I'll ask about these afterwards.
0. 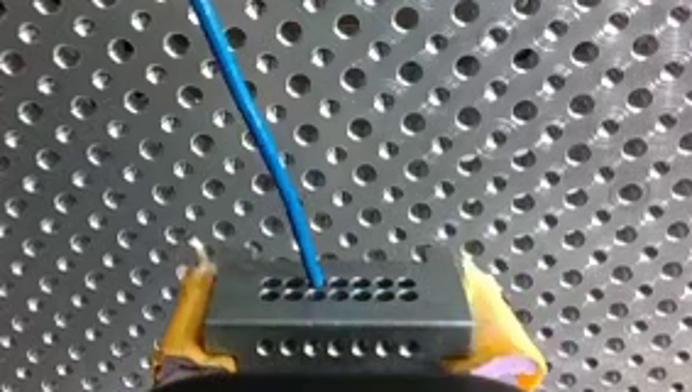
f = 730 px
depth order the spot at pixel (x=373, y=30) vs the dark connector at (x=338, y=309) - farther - The spot at pixel (x=373, y=30)
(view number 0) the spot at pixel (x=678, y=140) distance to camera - 27.5 cm
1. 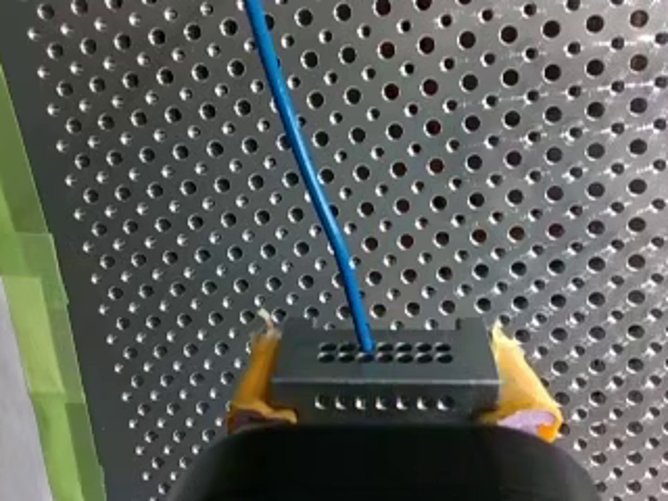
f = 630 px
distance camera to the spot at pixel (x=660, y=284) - 32.4 cm
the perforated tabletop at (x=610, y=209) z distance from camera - 31.9 cm
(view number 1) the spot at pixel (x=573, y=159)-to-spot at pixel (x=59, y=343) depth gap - 9.8 cm
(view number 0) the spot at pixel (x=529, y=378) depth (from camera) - 11.8 cm
